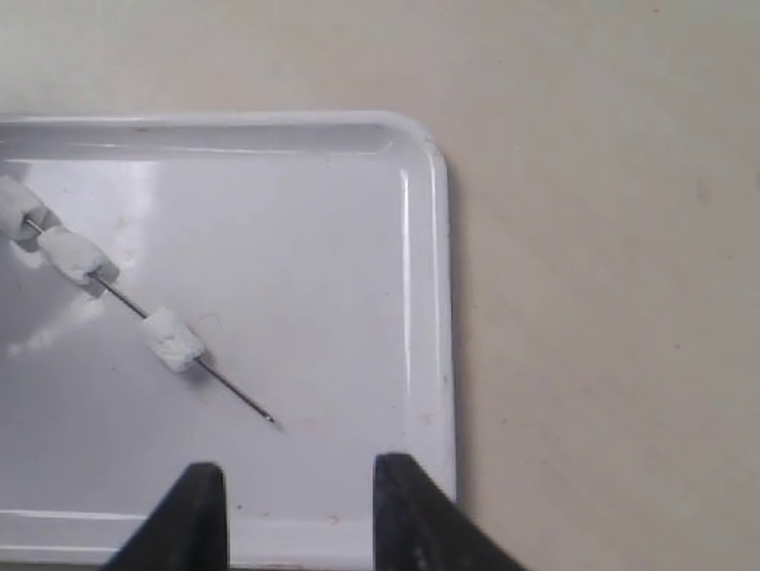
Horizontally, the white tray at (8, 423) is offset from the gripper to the left.
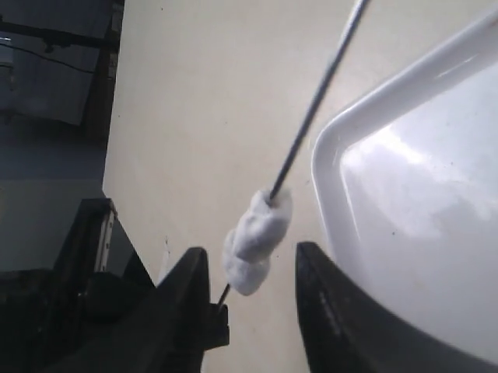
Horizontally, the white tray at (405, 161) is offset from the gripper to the right.
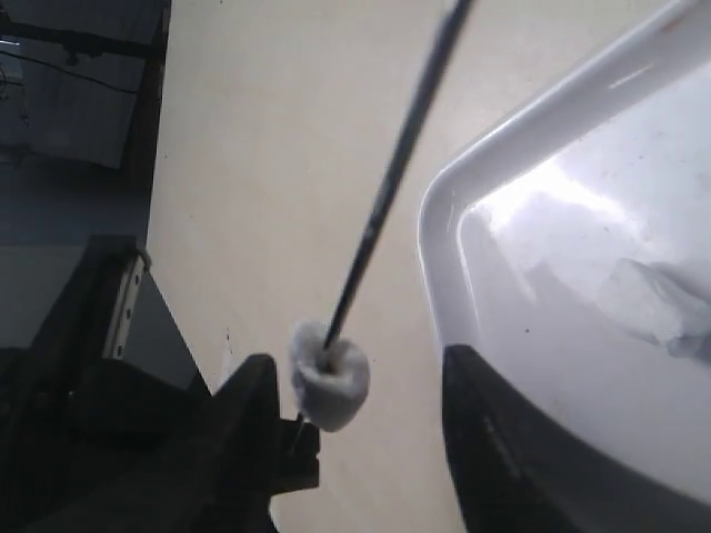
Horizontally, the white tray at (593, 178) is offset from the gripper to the right.
